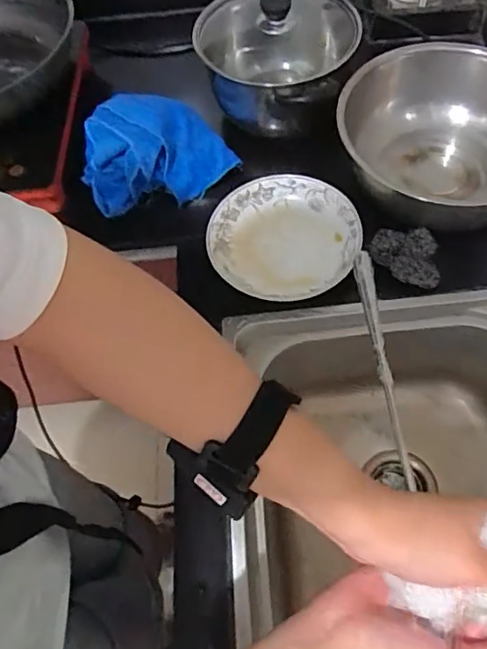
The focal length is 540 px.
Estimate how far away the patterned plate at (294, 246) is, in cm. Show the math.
Edge pixels: (205, 238), (363, 238)
Actual span: about 19.4 cm
Apparent span = 363 - 205 = 158 px
Distance = focal length * actual span / apparent span = 540 * 19.4 / 158 = 66.3 cm
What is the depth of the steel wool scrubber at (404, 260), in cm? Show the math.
Edge pixels: (367, 250), (437, 250)
Actual span: about 8.3 cm
Apparent span = 437 - 367 = 70 px
Distance = focal length * actual span / apparent span = 540 * 8.3 / 70 = 64.0 cm
